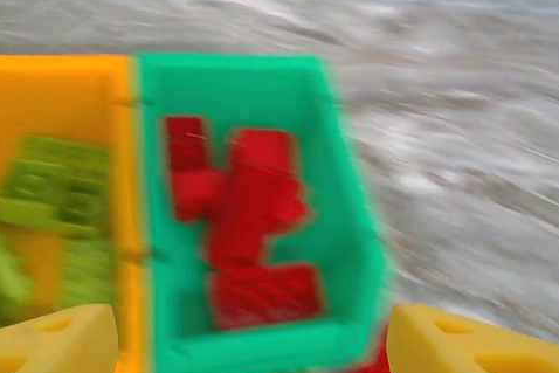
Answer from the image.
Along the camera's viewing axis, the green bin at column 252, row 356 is twenty-four centimetres out.
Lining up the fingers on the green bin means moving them zero centimetres right and twelve centimetres down.
